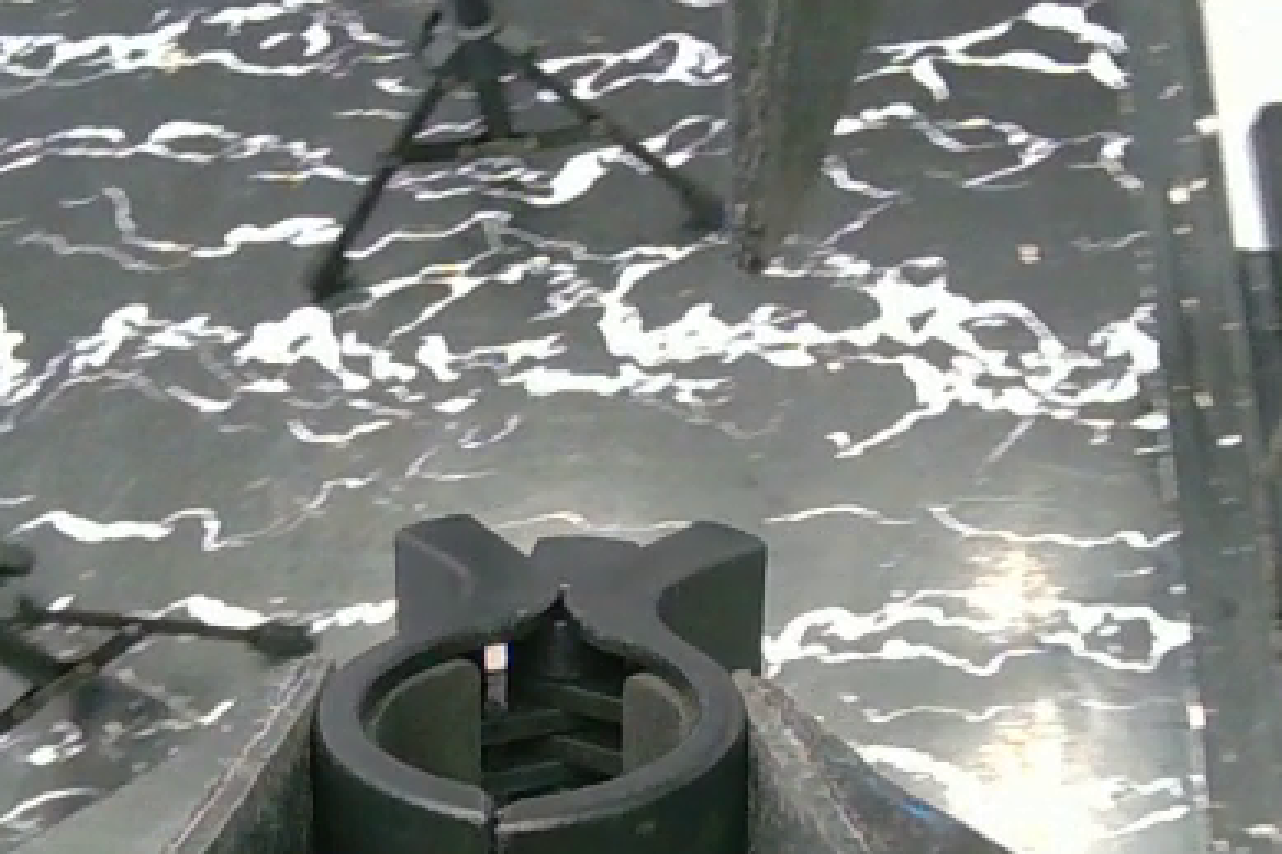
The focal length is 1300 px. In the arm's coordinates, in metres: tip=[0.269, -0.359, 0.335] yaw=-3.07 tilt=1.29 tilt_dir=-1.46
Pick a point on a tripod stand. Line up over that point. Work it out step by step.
Tripod stand: pixel (466, 47)
Going straight down, the gripper lands at: (538, 715)
Error right in the image ≈ -0.057 m
Error up in the image ≈ 0.325 m
Image right, in the arm's axes = (cos(yaw), sin(yaw)) = (cos(-3.07), sin(-3.07)) = (-0.997, -0.072)
Image up, in the arm's axes = (-sin(yaw), cos(yaw)) = (0.072, -0.997)
Move = error right × image right + error up × image up = -0.057 × (-0.997, -0.072) + 0.325 × (0.072, -0.997) = (0.080, -0.320) m
New position = tip + move = (0.269, -0.359) + (0.080, -0.320) = (0.349, -0.679) m
Length of the move = √(0.080² + (-0.320)²) = 0.330 m
Already lined up (within 0.02 m)? 0.330 ≥ 0.02, so no
